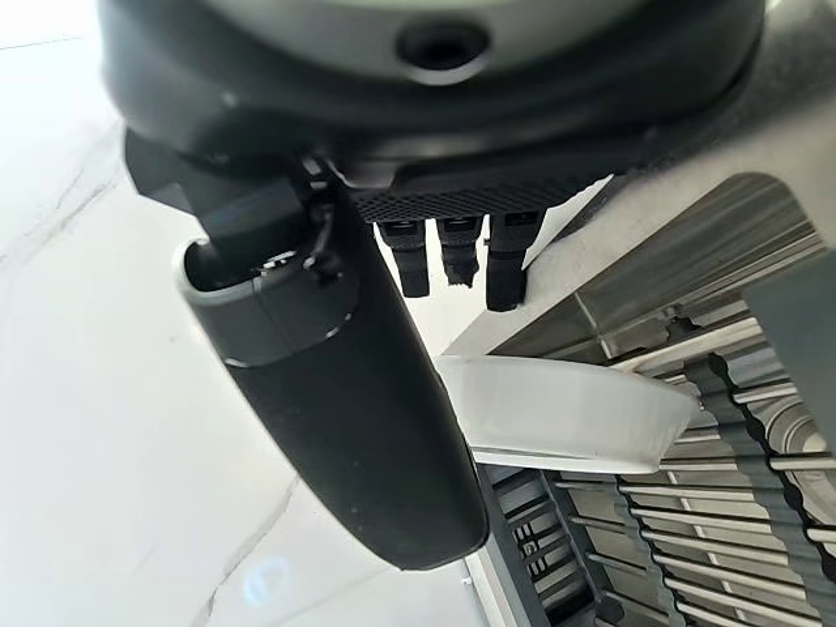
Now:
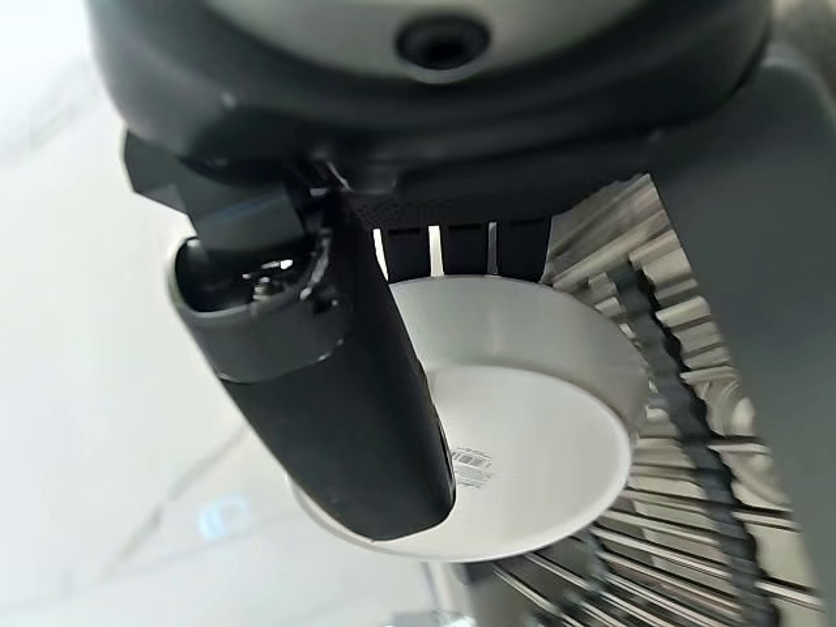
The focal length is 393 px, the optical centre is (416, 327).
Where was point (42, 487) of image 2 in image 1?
[93, 586]
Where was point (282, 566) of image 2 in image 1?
out of view
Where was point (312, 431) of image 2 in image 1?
on the gripper
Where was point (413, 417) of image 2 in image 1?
on the gripper
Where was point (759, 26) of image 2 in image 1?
on the gripper
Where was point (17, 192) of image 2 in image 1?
[44, 288]
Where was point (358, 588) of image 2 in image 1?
out of view
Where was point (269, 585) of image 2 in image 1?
out of view
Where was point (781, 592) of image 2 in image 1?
out of view
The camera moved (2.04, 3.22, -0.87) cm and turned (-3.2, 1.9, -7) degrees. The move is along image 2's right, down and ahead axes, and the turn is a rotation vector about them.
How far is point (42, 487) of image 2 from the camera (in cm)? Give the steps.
Match in image 1: (93, 586)
Lens distortion: small
With the camera's turn undone = (93, 586) rotated by (3.2, -1.9, 7) degrees = (53, 521)
Disparity in y = 521 - 487 = 34 px
Pixels from centre = 521 - 327 = 194 px
Depth = (focal length × move down - pixels from centre × move ahead) / disparity = (393 × 3.22 - 194 × (-0.87)) / 34 = (1265.46 - (-168.78)) / 34 = 1434.24 / 34 = 42.2 cm
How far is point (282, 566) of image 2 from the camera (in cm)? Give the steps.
Match in image 1: out of view, so can't triangulate
Estimated depth ≈ 45.4 cm
